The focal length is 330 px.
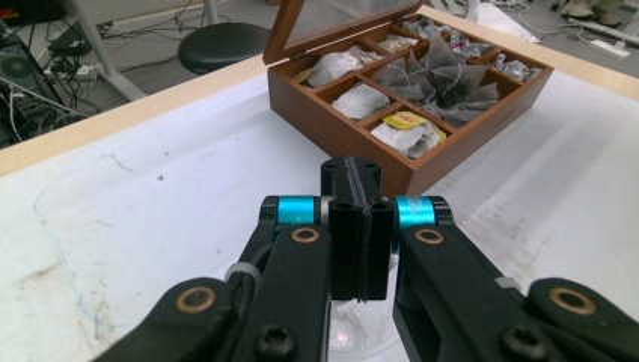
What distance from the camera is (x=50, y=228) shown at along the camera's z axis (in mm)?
259

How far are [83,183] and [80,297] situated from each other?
11.5 centimetres

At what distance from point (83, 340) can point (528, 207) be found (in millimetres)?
355

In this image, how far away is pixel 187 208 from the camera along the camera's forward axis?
27.7cm

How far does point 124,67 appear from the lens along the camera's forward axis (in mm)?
1718

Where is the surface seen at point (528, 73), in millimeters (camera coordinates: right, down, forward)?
(240, -121, 369)

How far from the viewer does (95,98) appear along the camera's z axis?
153.1 centimetres

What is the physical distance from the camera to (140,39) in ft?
6.374

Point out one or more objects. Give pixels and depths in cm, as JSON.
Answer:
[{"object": "yellow tag", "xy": [404, 121], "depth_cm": 28.5}]

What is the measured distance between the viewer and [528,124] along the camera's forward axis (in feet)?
1.237

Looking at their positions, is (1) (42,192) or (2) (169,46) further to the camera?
(2) (169,46)

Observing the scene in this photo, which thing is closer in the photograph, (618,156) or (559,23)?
(618,156)

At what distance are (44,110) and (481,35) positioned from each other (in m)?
1.547

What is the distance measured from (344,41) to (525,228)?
27.5 centimetres

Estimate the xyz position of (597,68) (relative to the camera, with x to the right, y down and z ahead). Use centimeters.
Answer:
(44.8, -17.8, 52.0)

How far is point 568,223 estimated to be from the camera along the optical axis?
0.280 metres

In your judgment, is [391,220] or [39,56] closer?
[391,220]

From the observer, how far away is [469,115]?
1.044ft
